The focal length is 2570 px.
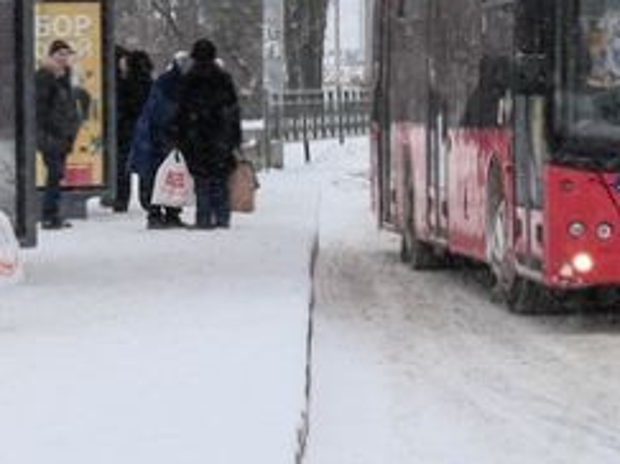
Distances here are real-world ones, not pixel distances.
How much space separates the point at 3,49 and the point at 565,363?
4.92 m

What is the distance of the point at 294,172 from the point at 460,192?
1978 cm

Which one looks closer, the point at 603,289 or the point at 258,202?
the point at 603,289

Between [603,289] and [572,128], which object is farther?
[603,289]

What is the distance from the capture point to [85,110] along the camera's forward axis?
937 inches

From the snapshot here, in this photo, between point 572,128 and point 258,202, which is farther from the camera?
point 258,202

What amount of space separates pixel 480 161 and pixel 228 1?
57.5m

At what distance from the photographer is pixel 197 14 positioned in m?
72.7

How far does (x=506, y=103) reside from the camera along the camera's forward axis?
52.1ft

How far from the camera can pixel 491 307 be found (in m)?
16.8

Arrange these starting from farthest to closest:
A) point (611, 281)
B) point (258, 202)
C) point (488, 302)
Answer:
1. point (258, 202)
2. point (488, 302)
3. point (611, 281)

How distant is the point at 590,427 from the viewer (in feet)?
34.6

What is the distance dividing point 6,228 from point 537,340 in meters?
3.07

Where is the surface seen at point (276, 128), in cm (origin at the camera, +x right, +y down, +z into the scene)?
(-46, -143, 3557)

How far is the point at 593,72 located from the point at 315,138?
35.7 m

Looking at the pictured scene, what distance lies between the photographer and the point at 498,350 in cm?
1385

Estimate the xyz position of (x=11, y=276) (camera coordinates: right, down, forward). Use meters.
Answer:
(-1.56, 0.23, 13.49)

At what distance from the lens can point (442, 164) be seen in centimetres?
1863

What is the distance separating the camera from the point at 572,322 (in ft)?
51.2

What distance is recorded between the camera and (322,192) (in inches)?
1311

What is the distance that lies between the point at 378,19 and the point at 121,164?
7.10 m

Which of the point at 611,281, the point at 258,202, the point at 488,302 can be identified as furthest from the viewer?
the point at 258,202

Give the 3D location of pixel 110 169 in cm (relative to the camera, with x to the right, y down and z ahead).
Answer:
(-188, -59, 2430)
